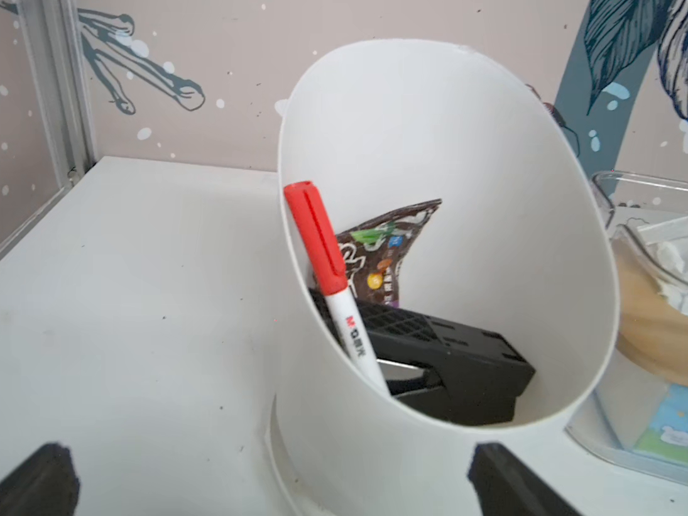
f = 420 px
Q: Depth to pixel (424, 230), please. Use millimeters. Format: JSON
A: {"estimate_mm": 217}
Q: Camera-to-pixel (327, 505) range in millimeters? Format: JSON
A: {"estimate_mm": 176}
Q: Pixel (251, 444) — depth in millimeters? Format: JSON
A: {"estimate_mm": 224}
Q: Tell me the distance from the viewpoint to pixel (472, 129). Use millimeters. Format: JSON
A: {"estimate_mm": 189}
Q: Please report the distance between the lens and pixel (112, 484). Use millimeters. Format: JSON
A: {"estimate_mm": 195}
